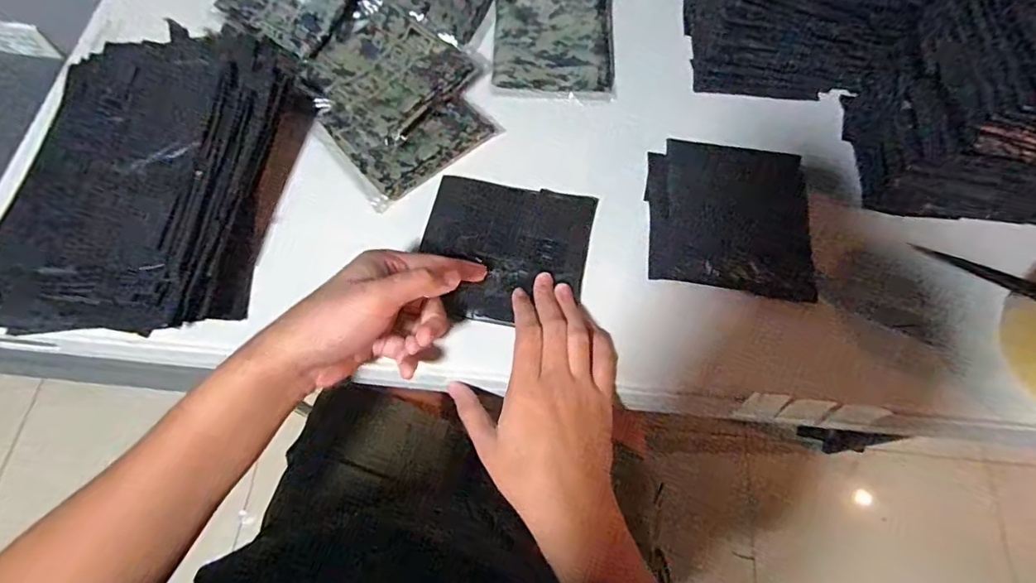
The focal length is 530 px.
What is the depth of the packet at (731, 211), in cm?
46.6
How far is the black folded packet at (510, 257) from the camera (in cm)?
45.5
